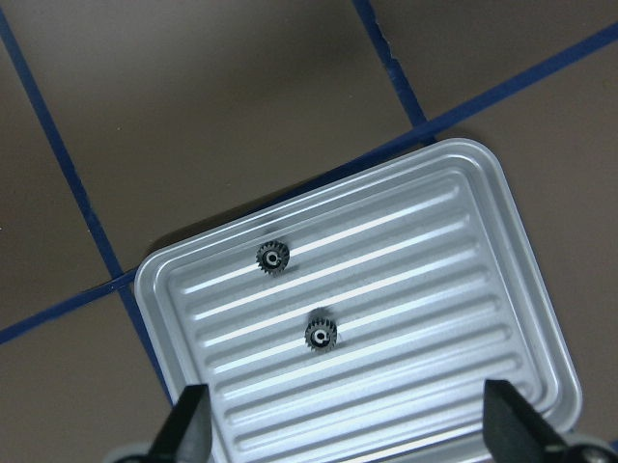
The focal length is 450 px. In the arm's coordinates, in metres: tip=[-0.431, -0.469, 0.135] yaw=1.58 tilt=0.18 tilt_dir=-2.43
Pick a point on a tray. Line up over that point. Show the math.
Tray: pixel (463, 290)
Spot straight below the gripper: (354, 320)
Error right in the picture ≈ 0.073 m
Error up in the picture ≈ 0.019 m
Picture right, in the arm's axes = (cos(yaw), sin(yaw)) = (cos(1.58), sin(1.58)) = (-0.009, 1.000)
Picture up, in the arm's axes = (-sin(yaw), cos(yaw)) = (-1.000, -0.009)
Move = error right × picture right + error up × picture up = 0.073 × (-0.009, 1.000) + 0.019 × (-1.000, -0.009) = (-0.020, 0.073) m
Target = tip + move = (-0.431, -0.469) + (-0.020, 0.073) = (-0.451, -0.396) m
Distance to move = √((-0.020)² + 0.073²) = 0.076 m
Lined up before moving (within 0.02 m)? 0.076 ≥ 0.02, so no
